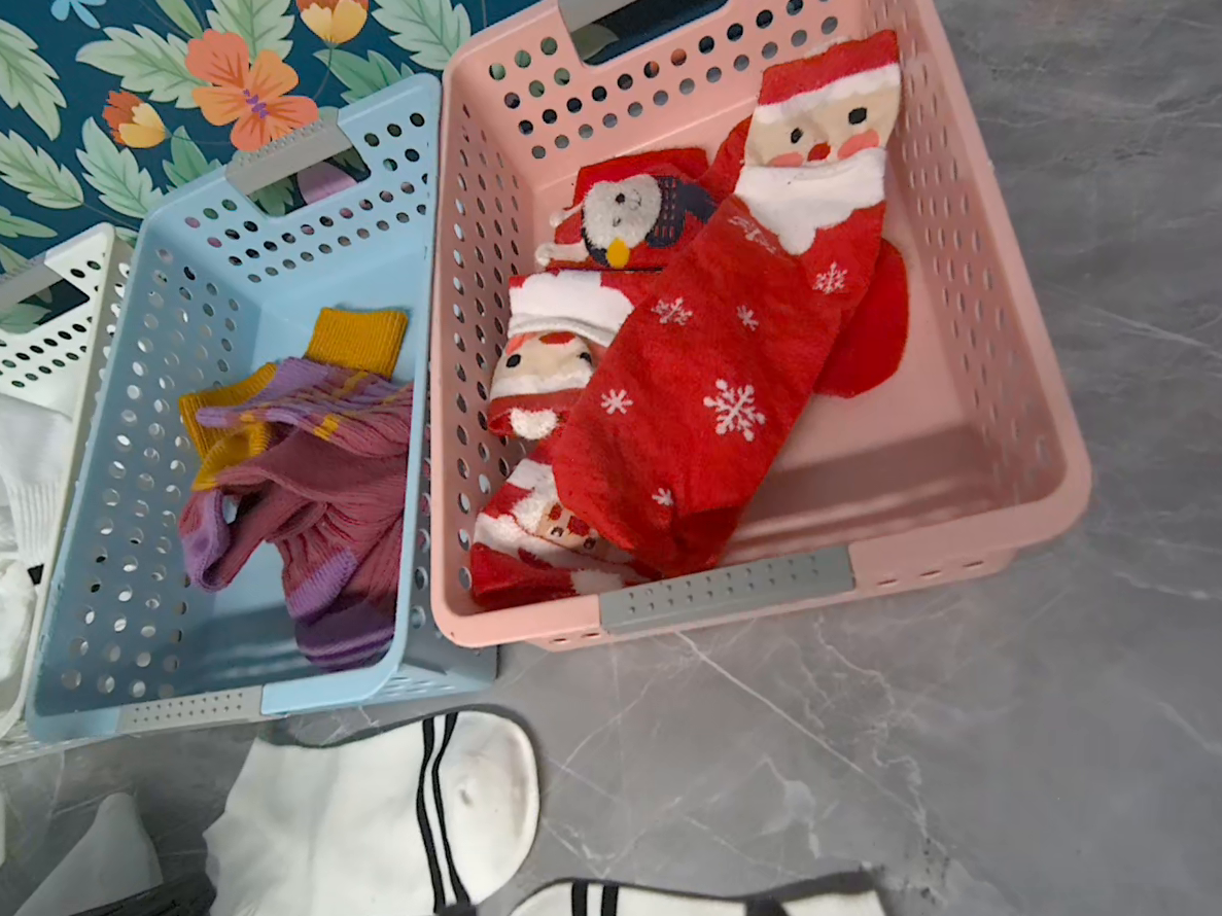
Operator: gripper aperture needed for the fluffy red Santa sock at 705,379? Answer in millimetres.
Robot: approx. 72 mm
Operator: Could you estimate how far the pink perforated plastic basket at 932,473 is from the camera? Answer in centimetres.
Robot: approx. 28.1 cm
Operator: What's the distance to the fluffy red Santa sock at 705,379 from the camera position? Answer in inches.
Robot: approx. 10.9 in
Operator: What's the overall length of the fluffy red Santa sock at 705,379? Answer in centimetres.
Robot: approx. 22.3 cm
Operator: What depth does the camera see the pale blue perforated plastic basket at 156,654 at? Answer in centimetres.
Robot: approx. 37.1 cm
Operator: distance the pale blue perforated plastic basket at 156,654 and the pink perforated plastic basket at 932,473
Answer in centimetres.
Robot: approx. 39.1 cm
